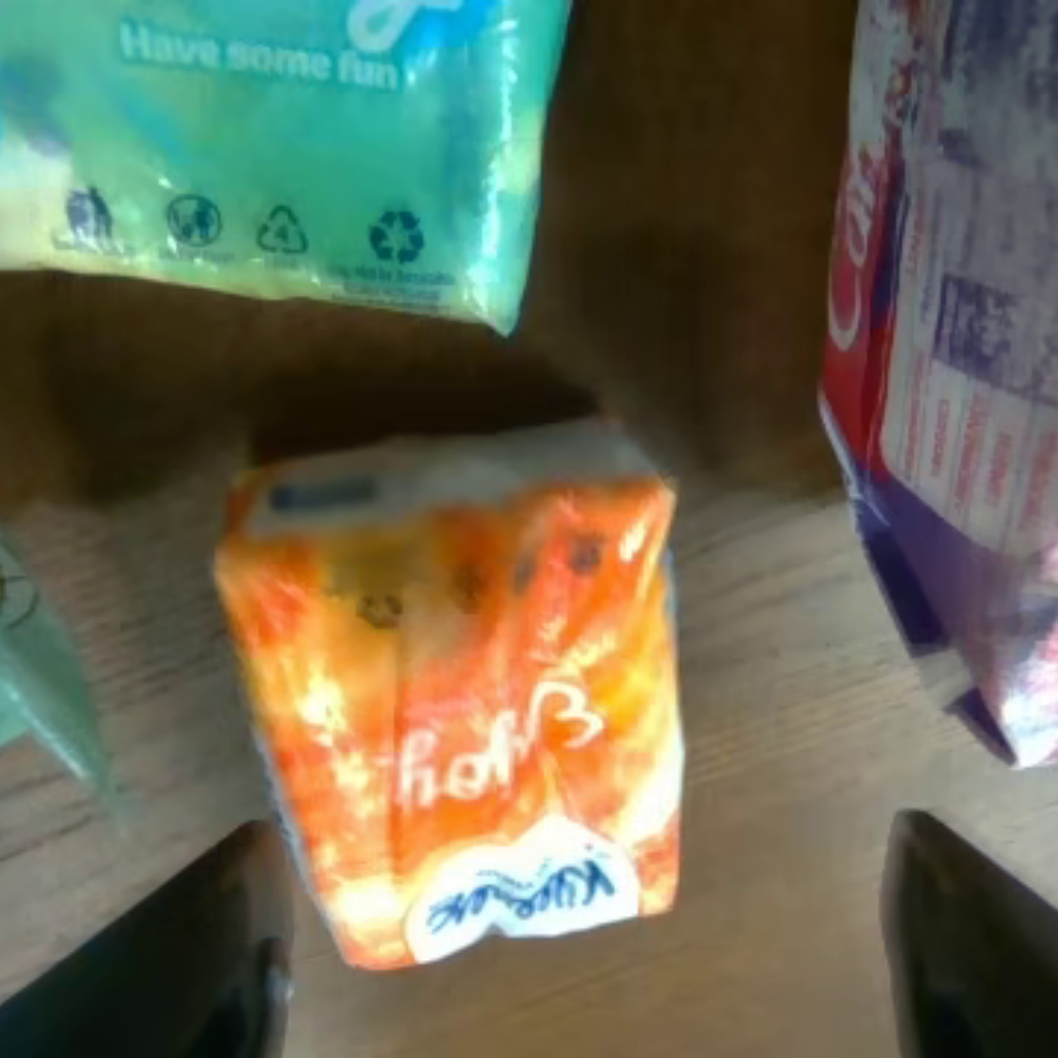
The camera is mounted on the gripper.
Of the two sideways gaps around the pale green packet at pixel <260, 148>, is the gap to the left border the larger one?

no

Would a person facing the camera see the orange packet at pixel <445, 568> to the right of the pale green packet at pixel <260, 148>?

no

